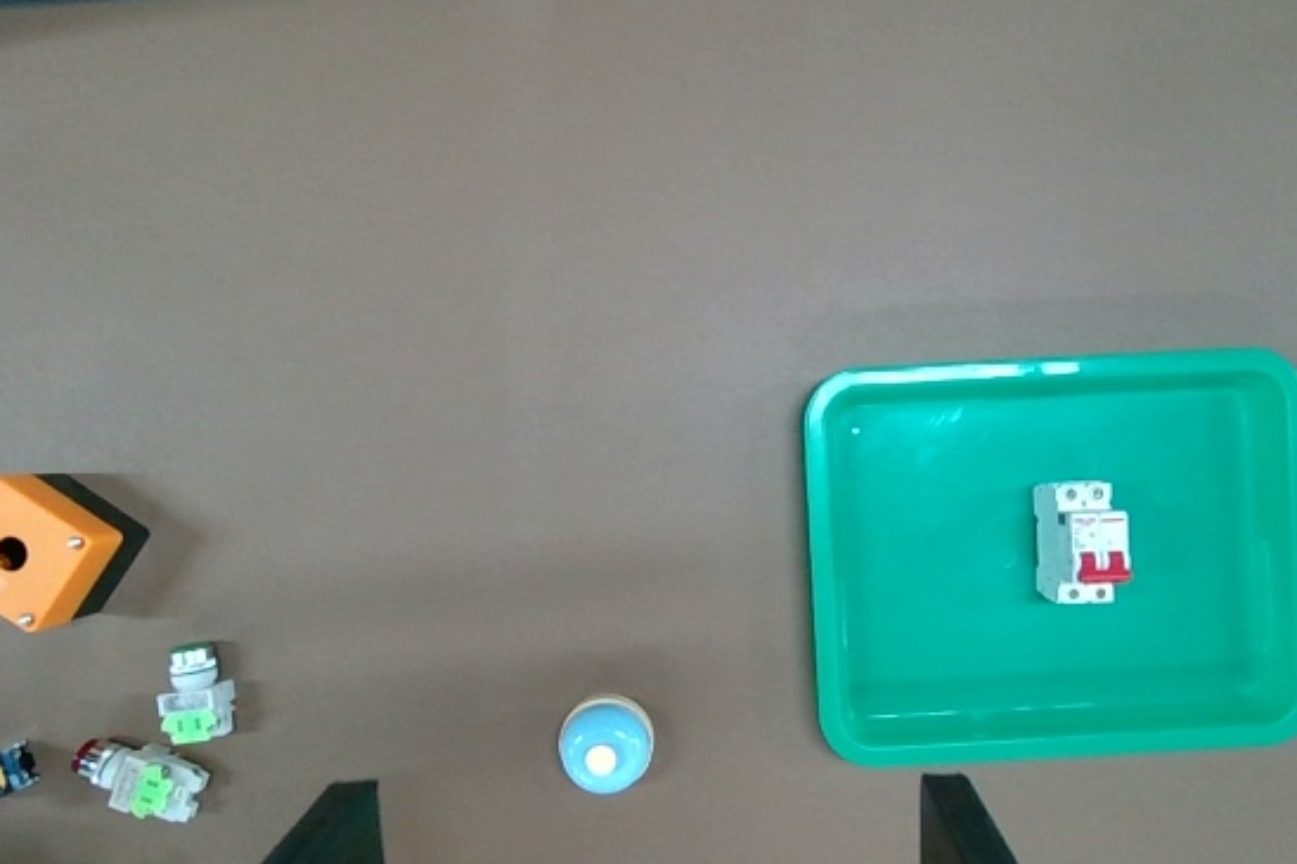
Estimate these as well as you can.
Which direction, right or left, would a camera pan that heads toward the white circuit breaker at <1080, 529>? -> right
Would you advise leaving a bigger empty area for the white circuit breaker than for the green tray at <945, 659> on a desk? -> no
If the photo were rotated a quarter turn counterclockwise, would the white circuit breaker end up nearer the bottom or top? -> top
